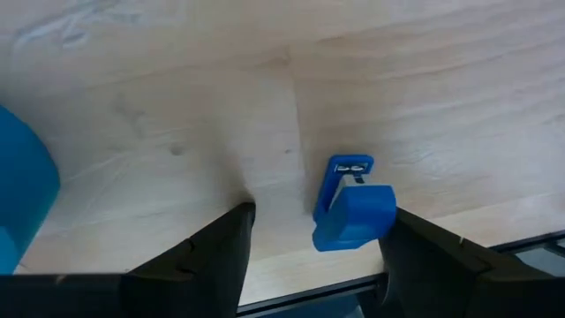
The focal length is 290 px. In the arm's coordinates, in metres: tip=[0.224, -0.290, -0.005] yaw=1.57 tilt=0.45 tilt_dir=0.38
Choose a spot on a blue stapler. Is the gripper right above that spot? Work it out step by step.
Blue stapler: pixel (356, 204)
Spot straight below the gripper: (311, 211)
Error right in the image ≈ 0.008 m
Error up in the image ≈ 0.024 m
Image right, in the arm's axes = (cos(yaw), sin(yaw)) = (cos(1.57), sin(1.57)) = (0.001, 1.000)
Image up, in the arm's axes = (-sin(yaw), cos(yaw)) = (-1.000, 0.001)
Move = error right × image right + error up × image up = 0.008 × (0.001, 1.000) + 0.024 × (-1.000, 0.001) = (-0.024, 0.008) m
Goal = tip + move = (0.224, -0.290) + (-0.024, 0.008) = (0.200, -0.282) m
Distance to move = √((-0.024)² + 0.008²) = 0.025 m
Lined up (within 0.02 m)? 0.025 ≥ 0.02, so no
